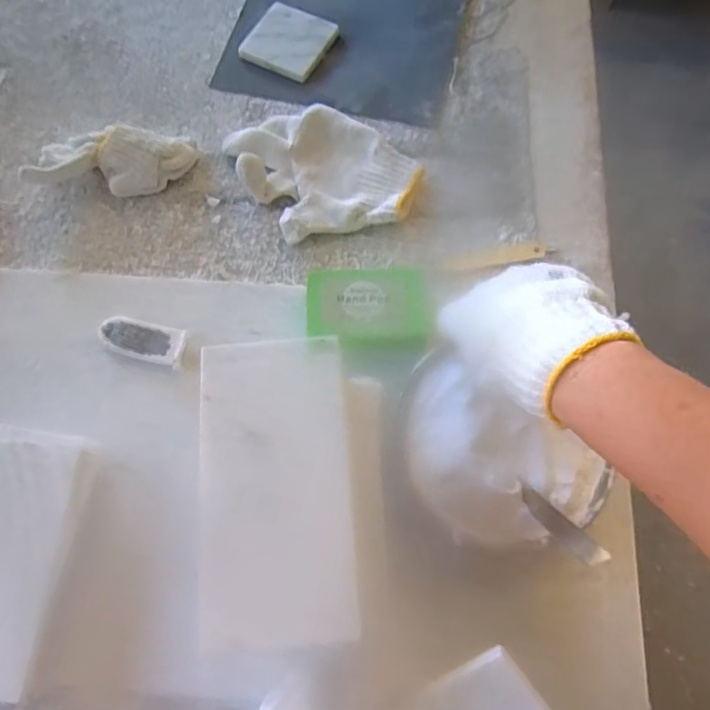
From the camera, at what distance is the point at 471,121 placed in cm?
53.0

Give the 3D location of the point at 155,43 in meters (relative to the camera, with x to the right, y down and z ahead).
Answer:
(-0.209, -0.327, 0.572)

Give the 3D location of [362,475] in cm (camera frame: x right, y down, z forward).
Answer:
(0.5, 7.9, 35.8)

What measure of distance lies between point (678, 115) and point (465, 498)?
62.68 inches

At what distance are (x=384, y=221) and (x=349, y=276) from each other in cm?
8.2

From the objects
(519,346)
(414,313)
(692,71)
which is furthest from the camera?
(692,71)

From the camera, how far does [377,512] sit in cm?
35.6

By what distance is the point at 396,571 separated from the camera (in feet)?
1.13

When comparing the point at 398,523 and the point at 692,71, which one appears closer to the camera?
the point at 398,523

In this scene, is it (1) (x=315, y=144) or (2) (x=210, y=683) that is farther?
(1) (x=315, y=144)

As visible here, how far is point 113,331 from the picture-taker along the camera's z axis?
0.44 m

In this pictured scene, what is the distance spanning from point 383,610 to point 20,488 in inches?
9.93

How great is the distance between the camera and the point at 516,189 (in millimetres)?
505

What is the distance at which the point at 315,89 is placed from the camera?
541 mm

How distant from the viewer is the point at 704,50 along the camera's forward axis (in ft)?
4.74

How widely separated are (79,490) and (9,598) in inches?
2.91

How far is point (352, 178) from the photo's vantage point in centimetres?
49.4

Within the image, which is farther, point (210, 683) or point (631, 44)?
point (631, 44)

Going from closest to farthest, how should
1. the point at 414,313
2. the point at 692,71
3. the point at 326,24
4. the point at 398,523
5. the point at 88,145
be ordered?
the point at 398,523 < the point at 414,313 < the point at 88,145 < the point at 326,24 < the point at 692,71

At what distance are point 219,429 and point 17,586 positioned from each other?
0.19 metres

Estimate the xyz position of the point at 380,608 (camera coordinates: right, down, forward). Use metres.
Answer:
(0.016, 0.156, 0.336)

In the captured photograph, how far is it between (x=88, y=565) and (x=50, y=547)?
0.03 m

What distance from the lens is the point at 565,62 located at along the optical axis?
54.9 cm
